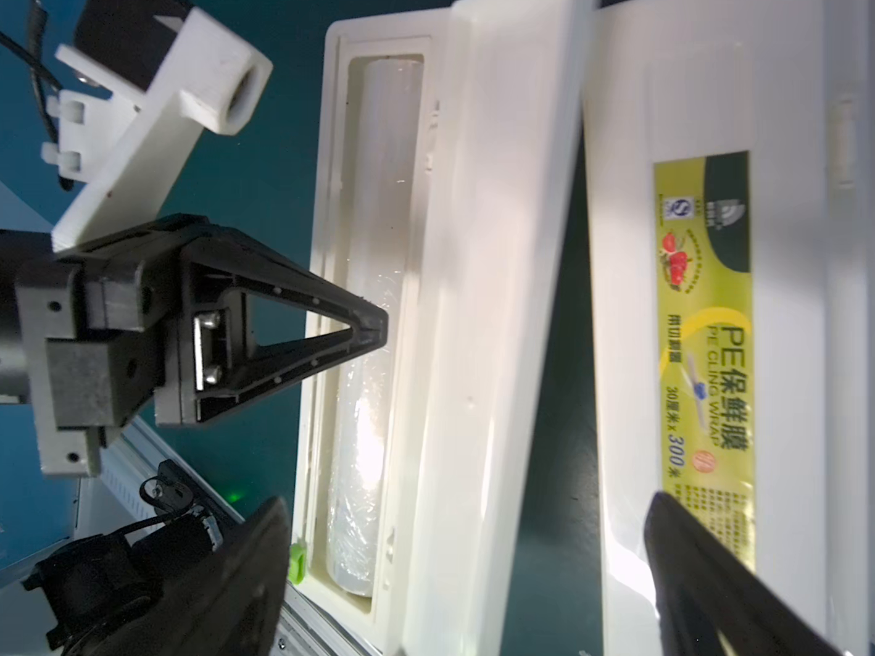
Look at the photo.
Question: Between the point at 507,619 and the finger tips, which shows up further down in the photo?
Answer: the point at 507,619

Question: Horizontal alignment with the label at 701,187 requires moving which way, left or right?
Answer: right

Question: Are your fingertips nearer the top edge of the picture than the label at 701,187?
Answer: no

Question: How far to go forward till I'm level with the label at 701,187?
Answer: 87mm

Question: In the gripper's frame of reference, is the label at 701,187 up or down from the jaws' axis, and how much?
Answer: up 54mm

